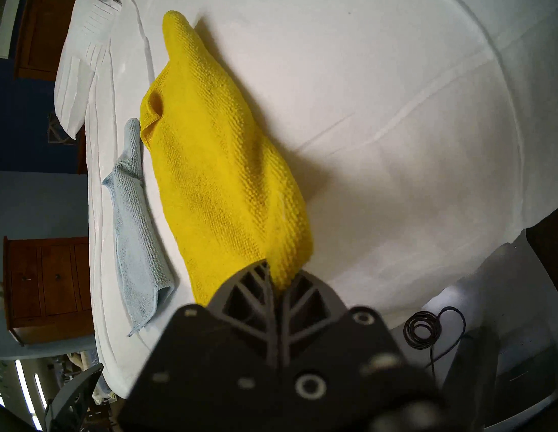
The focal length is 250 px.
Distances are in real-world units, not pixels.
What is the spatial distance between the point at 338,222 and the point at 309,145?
0.144 ft

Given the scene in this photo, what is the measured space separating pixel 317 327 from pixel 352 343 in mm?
12

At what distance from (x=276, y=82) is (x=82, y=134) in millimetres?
2111

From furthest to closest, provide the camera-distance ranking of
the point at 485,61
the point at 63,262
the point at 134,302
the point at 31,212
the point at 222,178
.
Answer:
the point at 31,212 > the point at 63,262 > the point at 134,302 > the point at 222,178 > the point at 485,61

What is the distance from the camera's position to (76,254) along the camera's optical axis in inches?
61.67

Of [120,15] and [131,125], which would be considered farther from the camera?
[120,15]

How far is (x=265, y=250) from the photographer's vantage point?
119 millimetres

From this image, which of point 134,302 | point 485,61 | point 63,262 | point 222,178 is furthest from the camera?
point 63,262

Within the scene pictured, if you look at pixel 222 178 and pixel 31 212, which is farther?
pixel 31 212

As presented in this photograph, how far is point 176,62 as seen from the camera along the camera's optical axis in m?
0.177

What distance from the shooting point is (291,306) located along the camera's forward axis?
3.47 inches

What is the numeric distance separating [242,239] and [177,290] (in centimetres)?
13.4

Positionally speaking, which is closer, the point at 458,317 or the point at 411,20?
the point at 411,20

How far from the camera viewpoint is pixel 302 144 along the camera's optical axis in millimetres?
127

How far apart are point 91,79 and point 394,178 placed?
61.57 inches

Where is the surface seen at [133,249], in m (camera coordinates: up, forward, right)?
(-0.040, 0.274, -0.168)

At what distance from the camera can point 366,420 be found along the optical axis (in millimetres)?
43

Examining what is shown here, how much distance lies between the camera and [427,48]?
0.294 ft

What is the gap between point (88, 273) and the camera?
154.0 centimetres

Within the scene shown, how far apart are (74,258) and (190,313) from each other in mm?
2045

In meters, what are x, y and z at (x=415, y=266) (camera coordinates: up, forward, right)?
(-0.029, 0.134, 0.076)

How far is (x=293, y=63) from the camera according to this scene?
0.125 m

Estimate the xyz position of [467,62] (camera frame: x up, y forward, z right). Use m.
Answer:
(0.064, 0.086, 0.080)
